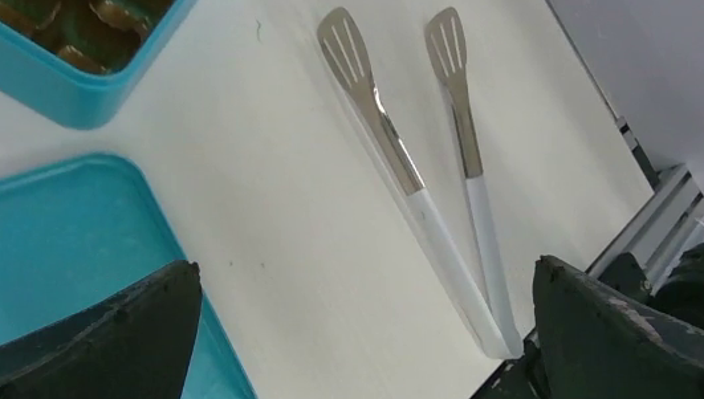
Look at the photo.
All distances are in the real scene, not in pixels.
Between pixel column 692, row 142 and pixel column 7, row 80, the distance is 69.6 cm.
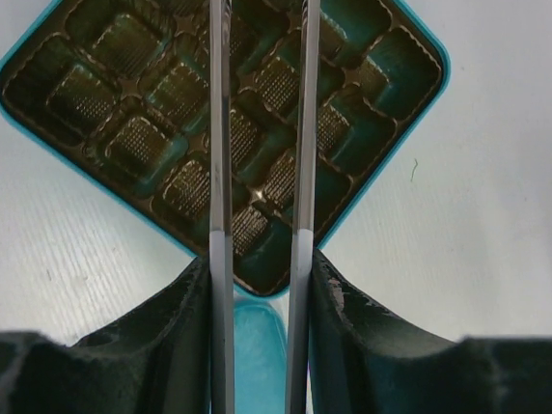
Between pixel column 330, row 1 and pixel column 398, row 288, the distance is 20.5 cm.
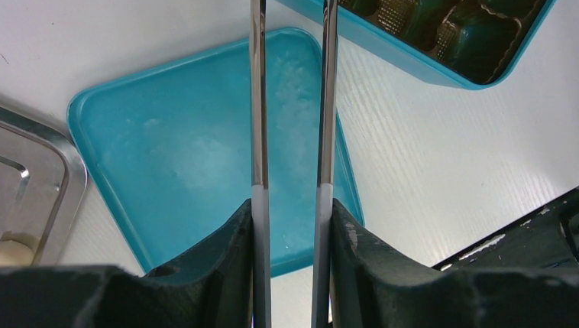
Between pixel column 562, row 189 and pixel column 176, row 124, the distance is 34.0 cm.
